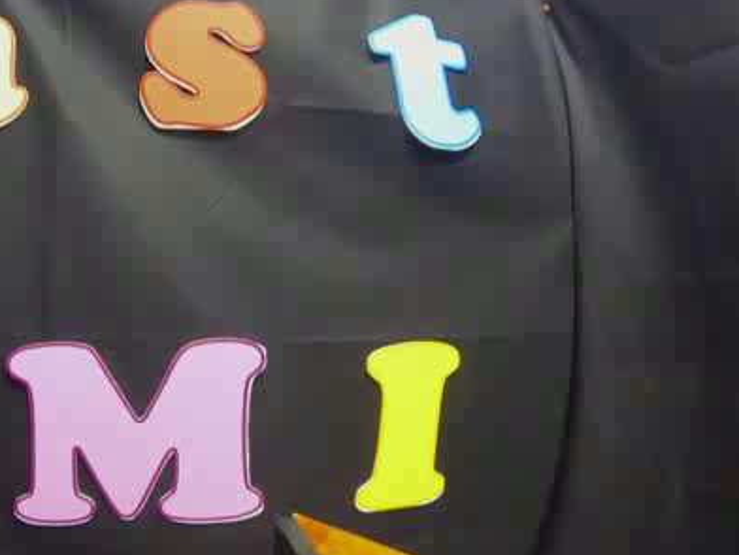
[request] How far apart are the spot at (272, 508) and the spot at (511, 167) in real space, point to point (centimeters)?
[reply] approx 74.7 cm
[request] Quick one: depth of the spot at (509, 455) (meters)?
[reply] Approximately 1.022 m.
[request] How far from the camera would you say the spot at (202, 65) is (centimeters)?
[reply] 86.4 cm, roughly.
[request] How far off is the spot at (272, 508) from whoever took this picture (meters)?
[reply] About 0.841 m.
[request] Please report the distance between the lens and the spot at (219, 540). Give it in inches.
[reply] It's roughly 31.6 in from the lens.
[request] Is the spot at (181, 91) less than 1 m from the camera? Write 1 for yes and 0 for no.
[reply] 1
